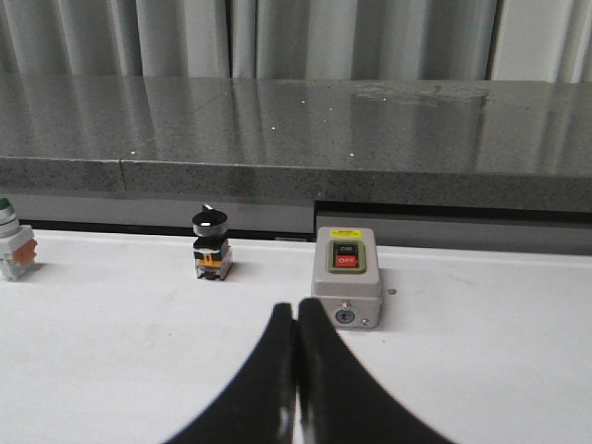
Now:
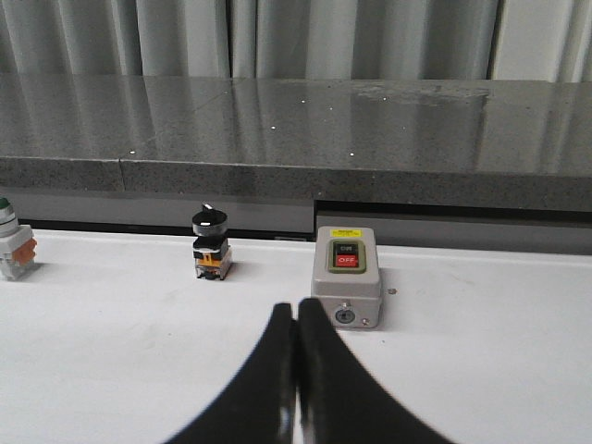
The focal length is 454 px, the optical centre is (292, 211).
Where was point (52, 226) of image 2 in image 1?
[52, 226]
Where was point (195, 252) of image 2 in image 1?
[195, 252]
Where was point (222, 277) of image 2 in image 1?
[222, 278]
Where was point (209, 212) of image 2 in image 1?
[209, 212]
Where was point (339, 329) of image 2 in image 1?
[339, 329]
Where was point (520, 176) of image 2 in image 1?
[519, 176]
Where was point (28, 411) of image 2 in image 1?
[29, 410]
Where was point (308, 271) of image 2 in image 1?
[308, 271]
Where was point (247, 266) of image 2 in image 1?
[247, 267]
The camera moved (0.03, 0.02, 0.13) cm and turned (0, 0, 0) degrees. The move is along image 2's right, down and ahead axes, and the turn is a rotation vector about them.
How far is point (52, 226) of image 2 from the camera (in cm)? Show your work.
Match in image 1: (52, 226)
Lens distortion: small
Without the rotation = (52, 226) rotated by (0, 0, 0) degrees = (52, 226)
Parallax in x = 52 - 52 = 0 px, too small to triangulate
Depth ≈ 58.1 cm
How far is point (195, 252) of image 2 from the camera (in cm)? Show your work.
Match in image 1: (195, 252)
Lens distortion: small
Without the rotation = (195, 252) rotated by (0, 0, 0) degrees = (195, 252)
Parallax in x = 195 - 195 = 0 px, too small to triangulate
Depth ≈ 45.5 cm
